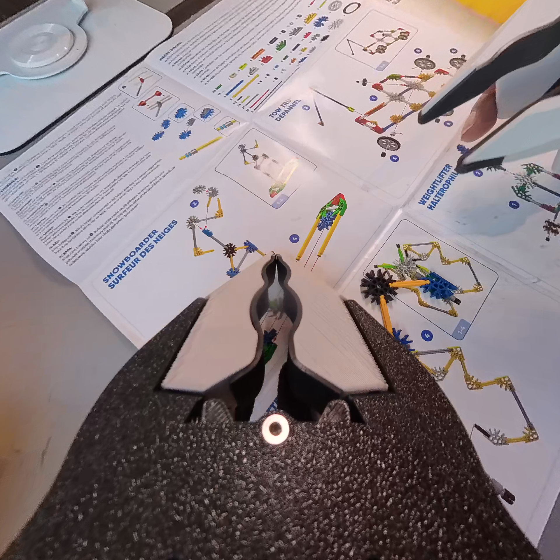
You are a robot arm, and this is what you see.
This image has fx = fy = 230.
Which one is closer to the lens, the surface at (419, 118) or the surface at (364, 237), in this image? In the depth comparison of the surface at (419, 118) and the surface at (364, 237), the closer one is the surface at (419, 118).
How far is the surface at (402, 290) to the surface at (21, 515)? The actual distance between the surface at (402, 290) and the surface at (21, 515) is close to 25.0 centimetres.
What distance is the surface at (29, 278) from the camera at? The distance from the camera to the surface at (29, 278) is 16.8 centimetres.
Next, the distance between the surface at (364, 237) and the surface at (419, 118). As the crow flies, the surface at (364, 237) to the surface at (419, 118) is 7.1 centimetres.
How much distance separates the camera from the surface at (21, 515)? The z-distance from the camera to the surface at (21, 515) is 12.6 centimetres.
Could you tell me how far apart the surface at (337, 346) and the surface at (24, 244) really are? The vector from the surface at (337, 346) to the surface at (24, 244) has a length of 23.8 centimetres.
